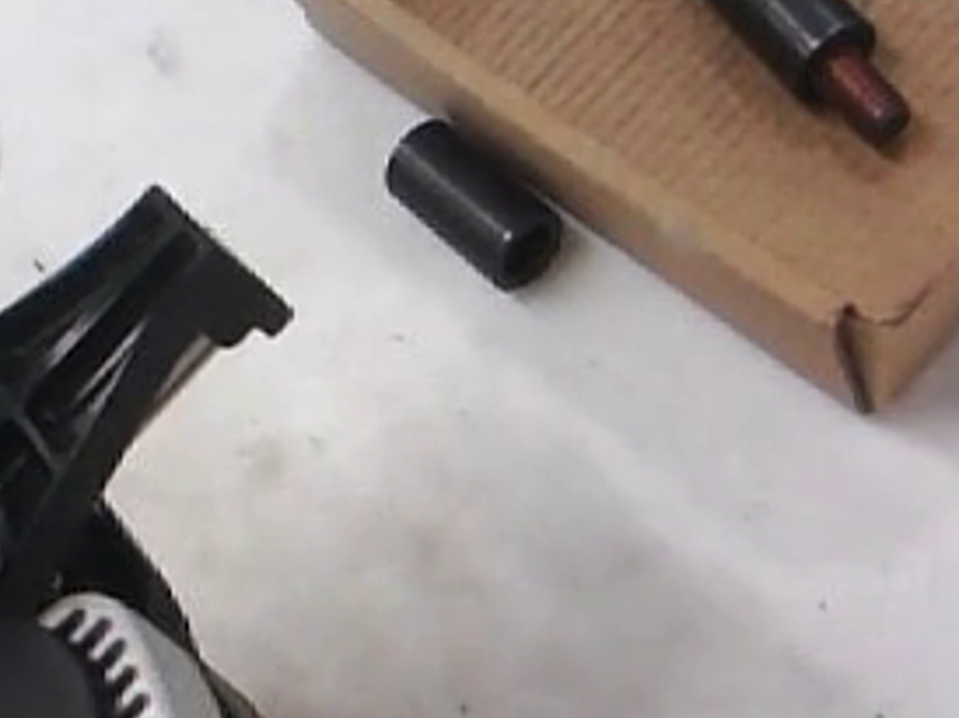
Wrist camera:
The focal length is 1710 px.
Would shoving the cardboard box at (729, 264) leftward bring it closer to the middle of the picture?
yes

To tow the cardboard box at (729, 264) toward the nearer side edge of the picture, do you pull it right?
yes

